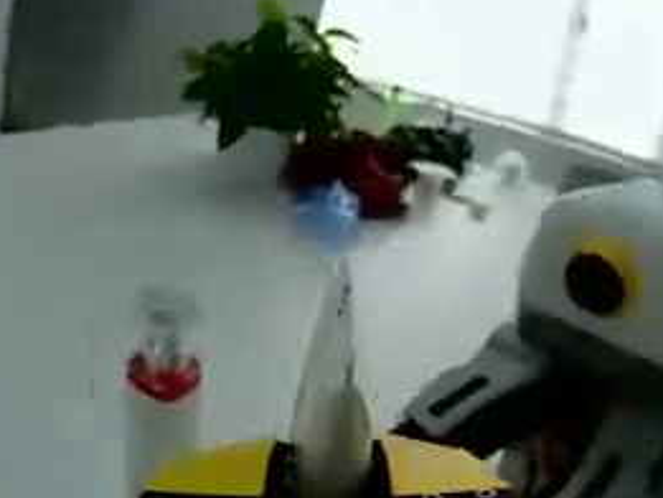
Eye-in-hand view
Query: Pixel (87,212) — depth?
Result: Around 78.3 cm.
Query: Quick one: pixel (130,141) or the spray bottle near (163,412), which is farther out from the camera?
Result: Pixel (130,141).
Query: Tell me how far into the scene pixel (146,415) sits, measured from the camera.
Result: Around 28.6 cm.
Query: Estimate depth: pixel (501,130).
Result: Around 214.8 cm.
